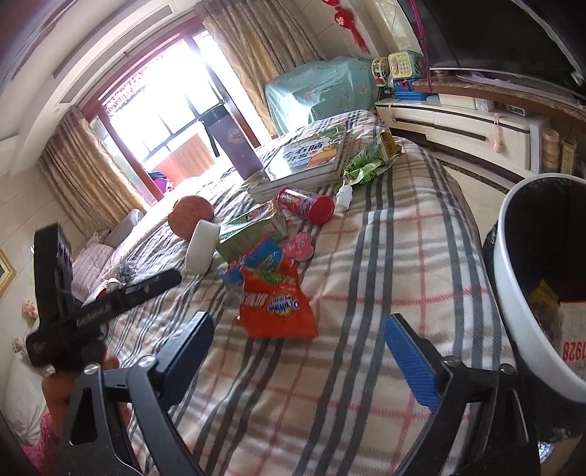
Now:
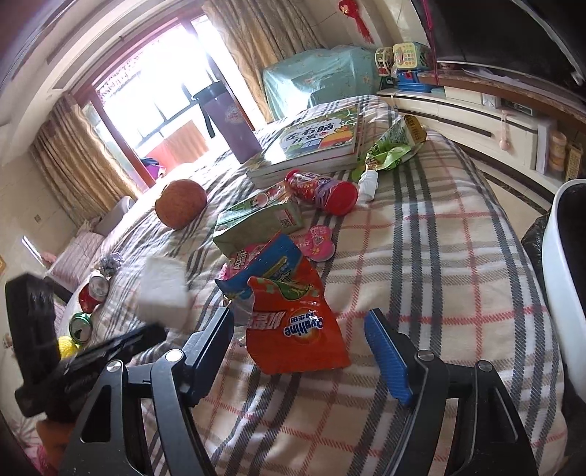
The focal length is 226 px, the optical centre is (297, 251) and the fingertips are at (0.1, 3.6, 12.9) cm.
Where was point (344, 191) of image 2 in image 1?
[322, 204]
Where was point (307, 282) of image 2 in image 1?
[287, 274]
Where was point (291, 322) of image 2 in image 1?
[273, 302]
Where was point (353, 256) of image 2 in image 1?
[327, 255]
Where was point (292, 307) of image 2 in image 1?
[273, 290]
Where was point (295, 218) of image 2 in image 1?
[280, 229]
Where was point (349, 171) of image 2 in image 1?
[332, 186]
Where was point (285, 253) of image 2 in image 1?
[271, 253]
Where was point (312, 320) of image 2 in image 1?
[290, 301]
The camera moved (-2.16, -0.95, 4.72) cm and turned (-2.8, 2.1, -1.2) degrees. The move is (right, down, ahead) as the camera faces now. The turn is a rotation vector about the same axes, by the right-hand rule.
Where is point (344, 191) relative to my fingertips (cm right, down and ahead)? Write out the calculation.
Match in image 1: (322, 204)
Lens distortion: small
Corrected for the turn = (322, 204) rotated by (2.8, -2.1, 1.2) degrees = (315, 193)
Parallax in x = 315 − 344 = -29 px
Pixels from centre = 315 − 297 = 18 px
Depth = (focal length × move right − pixels from centre × move ahead) / parallax = (226 × (-2.16) − 18 × 4.72) / (-29) = (-488.16 − 84.96) / (-29) = -573.12 / (-29) = 19.8 cm
Right of the camera ≈ 4.3 cm
Down from the camera ≈ -5.4 cm
From the fingertips = (right, down, depth) − fingertips = (4.3, -5.4, 19.8) − (0.1, 3.6, 12.9) = (4.2, -9.0, 6.9) cm
Between the fingers? no
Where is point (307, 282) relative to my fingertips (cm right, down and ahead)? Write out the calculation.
Match in image 1: (287, 274)
Lens distortion: small
Corrected for the turn = (287, 274) rotated by (2.8, -2.1, 1.2) degrees = (278, 263)
Parallax in x = 278 − 307 = -29 px
Pixels from centre = 278 − 297 = -19 px
Depth = (focal length × move right − pixels from centre × move ahead) / parallax = (226 × (-2.16) − (-19) × 4.72) / (-29) = (-488.16 − (-89.68)) / (-29) = -398.48 / (-29) = 13.7 cm
Right of the camera = (x − centre x) × depth / focal length = (307 − 297) × 13.7 / 226 = 0.6 cm
Down from the camera = (y − centre y) × depth / focal length = (282 − 251) × 13.7 / 226 = 1.9 cm
From the fingertips = (right, down, depth) − fingertips = (0.6, 1.9, 13.7) − (0.1, 3.6, 12.9) = (0.5, -1.7, 0.8) cm
Between the fingers? maybe
